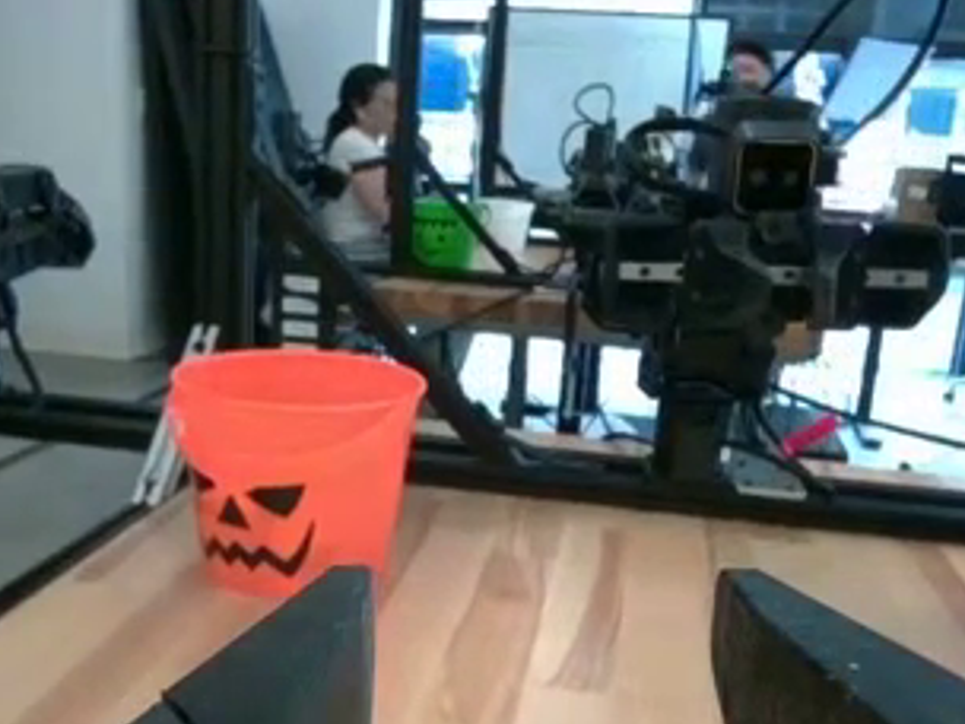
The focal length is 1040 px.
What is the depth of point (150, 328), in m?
4.493
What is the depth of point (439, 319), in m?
1.933
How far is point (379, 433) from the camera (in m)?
0.557
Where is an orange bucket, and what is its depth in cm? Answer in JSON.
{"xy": [293, 414], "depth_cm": 53.7}
